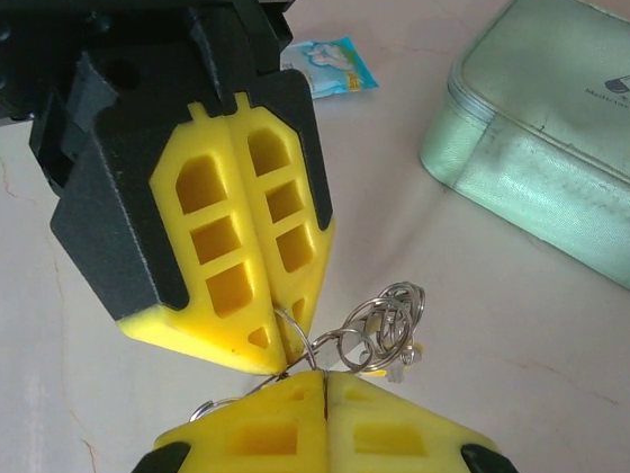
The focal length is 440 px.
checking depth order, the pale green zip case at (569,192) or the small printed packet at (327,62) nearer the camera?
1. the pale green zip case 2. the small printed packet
1
